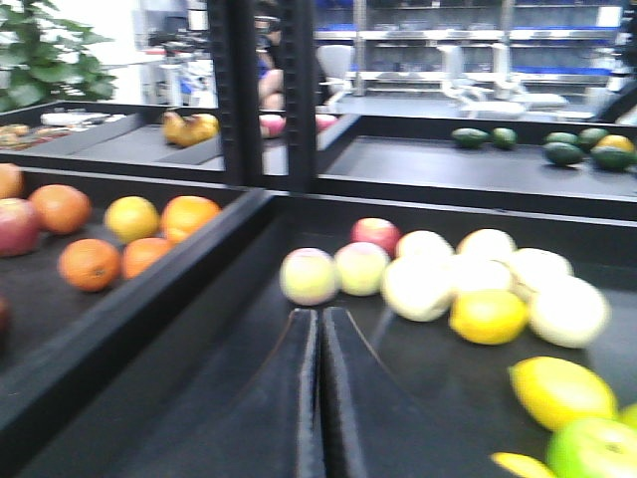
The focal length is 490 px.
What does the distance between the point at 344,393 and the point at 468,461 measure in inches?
0.93

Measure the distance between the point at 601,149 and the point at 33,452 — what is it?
4.397 feet

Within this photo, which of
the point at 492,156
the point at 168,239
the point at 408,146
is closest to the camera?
the point at 168,239

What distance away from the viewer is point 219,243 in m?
0.708

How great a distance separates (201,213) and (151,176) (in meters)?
0.355

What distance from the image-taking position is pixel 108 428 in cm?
46.5

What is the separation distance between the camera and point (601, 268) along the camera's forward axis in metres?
0.776

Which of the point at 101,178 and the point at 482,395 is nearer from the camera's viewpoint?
the point at 482,395

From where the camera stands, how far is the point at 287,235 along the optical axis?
884mm

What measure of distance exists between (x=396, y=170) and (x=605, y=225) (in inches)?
22.19

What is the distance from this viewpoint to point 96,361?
474 mm

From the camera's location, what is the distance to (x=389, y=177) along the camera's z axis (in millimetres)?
1199

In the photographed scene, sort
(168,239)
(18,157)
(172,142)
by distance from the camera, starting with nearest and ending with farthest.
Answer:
(168,239), (18,157), (172,142)

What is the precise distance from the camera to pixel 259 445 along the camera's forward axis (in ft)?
0.210

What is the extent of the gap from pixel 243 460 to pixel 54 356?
476 mm

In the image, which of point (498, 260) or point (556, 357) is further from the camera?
point (498, 260)

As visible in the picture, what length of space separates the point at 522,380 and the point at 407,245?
27.3cm

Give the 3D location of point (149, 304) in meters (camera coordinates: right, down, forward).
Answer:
(-0.187, 0.090, 0.555)

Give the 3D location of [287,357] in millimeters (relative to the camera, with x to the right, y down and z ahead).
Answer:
(-5, 25, 92)

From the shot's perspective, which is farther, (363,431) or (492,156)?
(492,156)

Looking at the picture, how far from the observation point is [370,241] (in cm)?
74.6

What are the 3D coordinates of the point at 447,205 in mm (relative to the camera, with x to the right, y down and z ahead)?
(246, -35, 921)

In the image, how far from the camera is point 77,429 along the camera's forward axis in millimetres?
456
